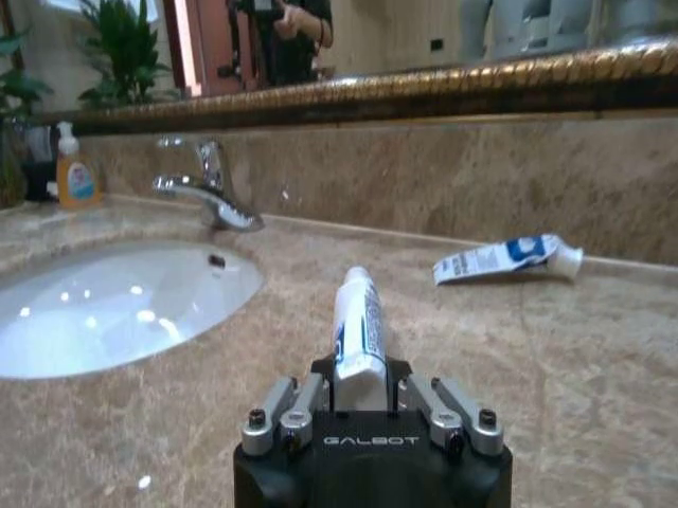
1. i need the depth for point x=518, y=130
Report lengths in mm. Return JSON.
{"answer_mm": 423}
2. Give me the depth of the tube at pixel x=358, y=312. Report lengths in mm. Return JSON.
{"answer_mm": 240}
